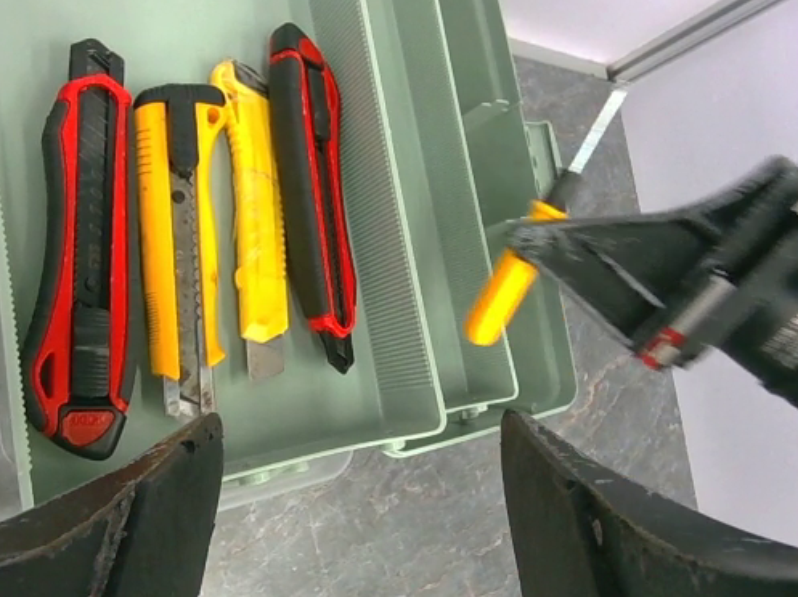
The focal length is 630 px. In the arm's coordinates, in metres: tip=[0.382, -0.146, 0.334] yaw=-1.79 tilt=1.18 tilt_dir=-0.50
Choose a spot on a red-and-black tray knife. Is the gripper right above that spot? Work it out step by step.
Red-and-black tray knife: pixel (304, 89)
Spot straight below the gripper: (92, 471)
Offset right in the image ~ 0.033 m
Offset up in the image ~ 0.163 m
Image right, in the arm's axes = (cos(yaw), sin(yaw)) = (cos(-1.79), sin(-1.79)) = (-0.217, -0.976)
Image up, in the arm's axes = (-sin(yaw), cos(yaw)) = (0.976, -0.217)
Move = offset right * image right + offset up * image up = 0.033 * (-0.217, -0.976) + 0.163 * (0.976, -0.217) = (0.152, -0.068) m
New position = tip + move = (0.382, -0.146) + (0.152, -0.068) = (0.534, -0.214) m
Distance to move = sqrt(0.152**2 + (-0.068)**2) = 0.167 m
Lined up (within 0.02 m)? 0.167 >= 0.02, so no
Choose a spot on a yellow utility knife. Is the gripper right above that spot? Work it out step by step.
Yellow utility knife: pixel (179, 117)
Spot straight below the gripper: (92, 471)
Offset right in the image ~ -0.019 m, after correcting for the viewing angle (in raw pixels, the point is right of the landing spot)
Offset up in the image ~ 0.134 m
Image right, in the arm's axes = (cos(yaw), sin(yaw)) = (cos(-1.79), sin(-1.79)) = (-0.217, -0.976)
Image up, in the arm's axes = (-sin(yaw), cos(yaw)) = (0.976, -0.217)
Move = offset right * image right + offset up * image up = -0.019 * (-0.217, -0.976) + 0.134 * (0.976, -0.217) = (0.135, -0.011) m
New position = tip + move = (0.382, -0.146) + (0.135, -0.011) = (0.517, -0.157) m
Distance to move = sqrt(0.135**2 + (-0.011)**2) = 0.135 m
Lined up (within 0.02 m)? 0.135 >= 0.02, so no
